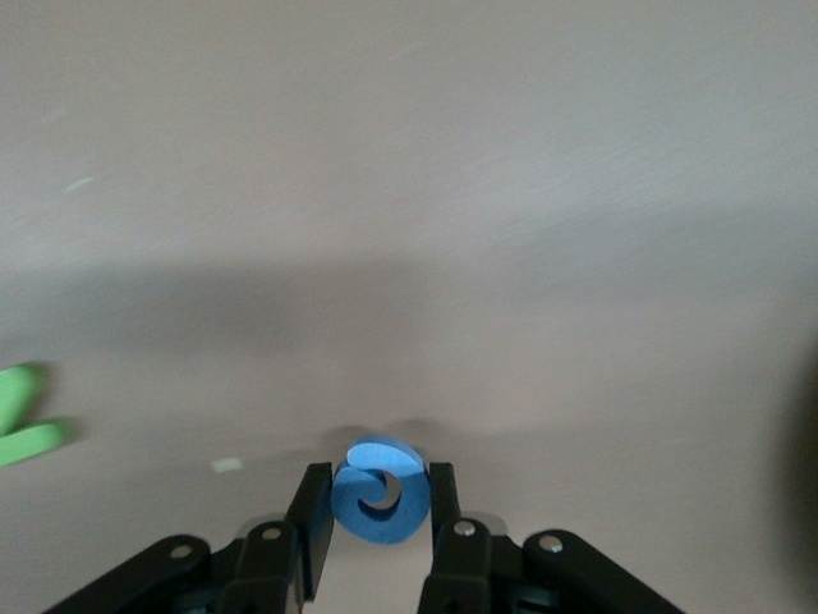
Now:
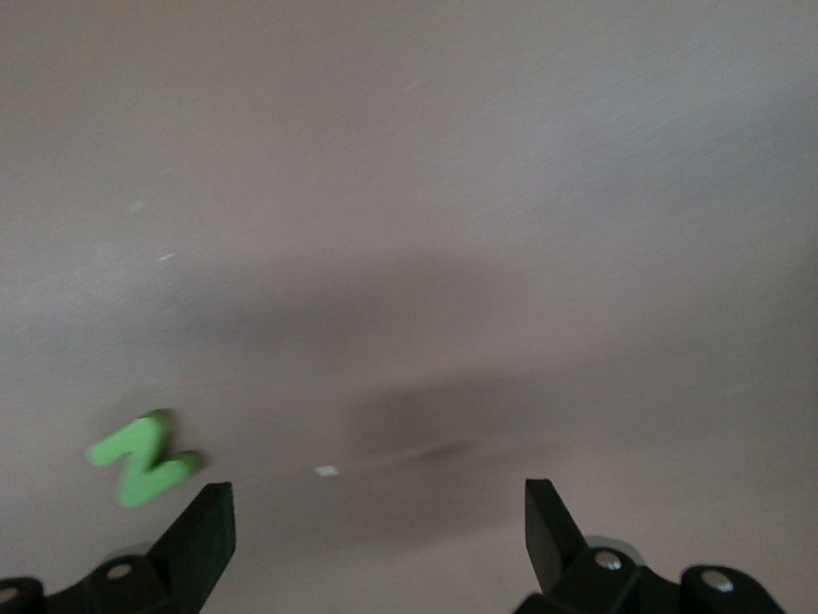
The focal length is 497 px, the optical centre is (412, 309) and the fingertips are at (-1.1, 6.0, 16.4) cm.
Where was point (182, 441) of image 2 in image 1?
[55, 404]
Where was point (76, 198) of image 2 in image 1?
out of view
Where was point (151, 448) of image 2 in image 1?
[13, 407]
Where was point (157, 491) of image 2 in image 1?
[9, 461]
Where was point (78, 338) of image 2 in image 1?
out of view
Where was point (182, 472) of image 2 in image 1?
[47, 441]
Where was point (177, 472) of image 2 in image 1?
[40, 440]
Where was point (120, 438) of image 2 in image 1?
out of view
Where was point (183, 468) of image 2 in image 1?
[49, 437]
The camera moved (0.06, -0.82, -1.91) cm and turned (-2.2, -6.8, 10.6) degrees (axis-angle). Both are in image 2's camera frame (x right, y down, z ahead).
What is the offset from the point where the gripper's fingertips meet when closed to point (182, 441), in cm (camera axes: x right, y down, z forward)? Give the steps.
In image 1: (55, 404)
Lens distortion: small
With the camera's turn undone = (55, 404) rotated by (2.2, 6.8, -10.6) degrees = (159, 432)
Disparity in x = 159 − 182 = -23 px
Pixels from centre = 159 − 412 = -253 px
Depth = (focal length × move right − pixels from centre × move ahead) / disparity = (497 × 0.06 − (-253) × (-1.91)) / (-23) = (29.82 − 483.23) / (-23) = -453.41 / (-23) = 19.7 cm
Right of the camera = (x − centre x) × depth / focal length = (182 − 412) × 19.7 / 497 = -9.1 cm
Down from the camera = (y − centre y) × depth / focal length = (441 − 309) × 19.7 / 497 = 5.2 cm
Offset = (right, down, depth) − fingertips = (-9.1, 5.2, 19.7) − (-1.1, 6.0, 16.4) = (-8.0, -0.8, 3.3) cm
Would closing now pinch that exact spot? no
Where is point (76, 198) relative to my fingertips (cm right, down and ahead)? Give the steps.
In image 1: out of view, so can't triangulate
Depth by eye ≈ 19.0 cm
Right of the camera ≈ -13.0 cm
Down from the camera ≈ -4.3 cm
Offset = (right, down, depth) − fingertips = (-13.0, -4.3, 19.0) − (-1.1, 6.0, 16.4) = (-11.9, -10.3, 2.6) cm
Would closing now pinch that exact spot? no
